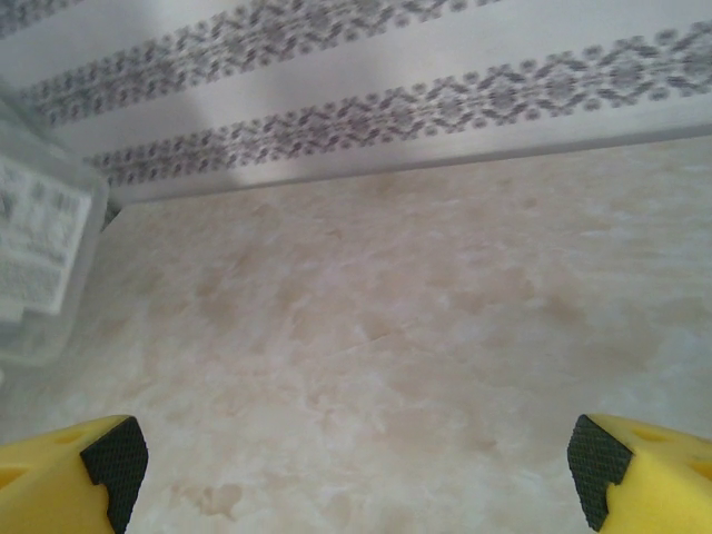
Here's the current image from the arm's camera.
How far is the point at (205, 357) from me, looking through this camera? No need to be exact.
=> Approximately 0.48 m.
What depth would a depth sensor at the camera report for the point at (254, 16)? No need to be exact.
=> Approximately 0.50 m.
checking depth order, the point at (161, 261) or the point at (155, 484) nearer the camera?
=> The point at (155, 484).
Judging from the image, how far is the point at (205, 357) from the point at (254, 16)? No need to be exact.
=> Approximately 0.39 m.
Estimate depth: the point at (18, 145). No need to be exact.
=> Approximately 0.28 m.
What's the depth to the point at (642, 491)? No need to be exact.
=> Approximately 0.07 m.
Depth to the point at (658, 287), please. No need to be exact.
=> Approximately 0.35 m.
